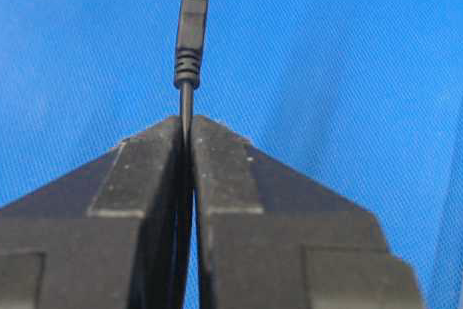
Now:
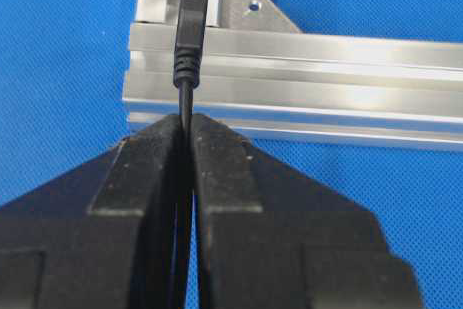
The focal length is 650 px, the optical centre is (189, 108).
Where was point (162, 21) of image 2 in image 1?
out of view
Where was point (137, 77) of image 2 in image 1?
out of view
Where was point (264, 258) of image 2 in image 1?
on the gripper
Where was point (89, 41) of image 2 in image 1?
out of view
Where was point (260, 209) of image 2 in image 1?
on the gripper
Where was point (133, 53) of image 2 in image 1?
out of view
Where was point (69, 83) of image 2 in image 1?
out of view
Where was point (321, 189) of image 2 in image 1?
on the gripper
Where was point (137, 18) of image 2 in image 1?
out of view
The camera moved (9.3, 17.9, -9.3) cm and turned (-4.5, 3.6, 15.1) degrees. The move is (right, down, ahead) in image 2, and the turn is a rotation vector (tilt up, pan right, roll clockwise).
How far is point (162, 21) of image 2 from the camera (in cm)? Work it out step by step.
In image 1: out of view, so can't triangulate
Depth by eye: about 22.7 cm
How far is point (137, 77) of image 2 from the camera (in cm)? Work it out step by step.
In image 1: out of view, so can't triangulate
Depth by eye: about 21.8 cm
